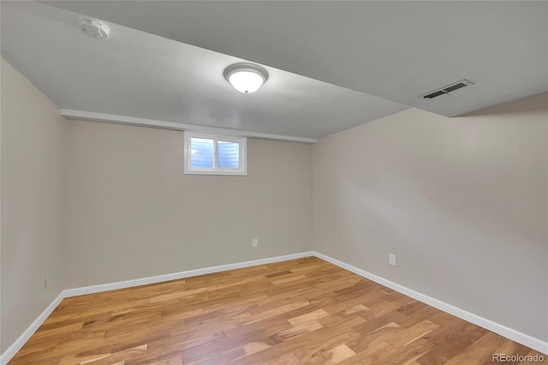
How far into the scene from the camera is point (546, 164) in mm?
1708

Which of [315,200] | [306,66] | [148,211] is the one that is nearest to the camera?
[306,66]

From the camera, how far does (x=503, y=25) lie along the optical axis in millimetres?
1012

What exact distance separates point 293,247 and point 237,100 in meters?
2.82

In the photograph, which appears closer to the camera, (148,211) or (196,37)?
(196,37)

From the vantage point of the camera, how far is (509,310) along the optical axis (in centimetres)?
188

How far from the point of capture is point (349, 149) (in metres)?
3.51

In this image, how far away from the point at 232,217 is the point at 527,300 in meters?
3.34

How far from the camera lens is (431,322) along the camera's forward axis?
2.08 m

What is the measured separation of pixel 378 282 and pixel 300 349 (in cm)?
172

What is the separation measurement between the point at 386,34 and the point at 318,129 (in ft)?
8.17

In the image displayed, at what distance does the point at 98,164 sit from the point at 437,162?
4.12 meters

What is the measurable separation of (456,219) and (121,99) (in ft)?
12.2

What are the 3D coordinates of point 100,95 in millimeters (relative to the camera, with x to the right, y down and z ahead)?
(-1751, -878, 2176)

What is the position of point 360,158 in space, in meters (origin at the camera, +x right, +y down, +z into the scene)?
(1.33, -0.38, 3.32)

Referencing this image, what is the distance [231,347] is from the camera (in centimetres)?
177

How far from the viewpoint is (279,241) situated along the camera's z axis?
3.94 meters

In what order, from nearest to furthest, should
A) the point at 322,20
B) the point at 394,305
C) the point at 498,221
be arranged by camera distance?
the point at 322,20
the point at 498,221
the point at 394,305

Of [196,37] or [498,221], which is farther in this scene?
[498,221]

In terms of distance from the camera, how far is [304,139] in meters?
4.05

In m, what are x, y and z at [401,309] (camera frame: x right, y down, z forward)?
(1.36, 1.36, 2.31)

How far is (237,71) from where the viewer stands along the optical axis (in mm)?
1691

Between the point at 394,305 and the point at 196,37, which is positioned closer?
the point at 196,37
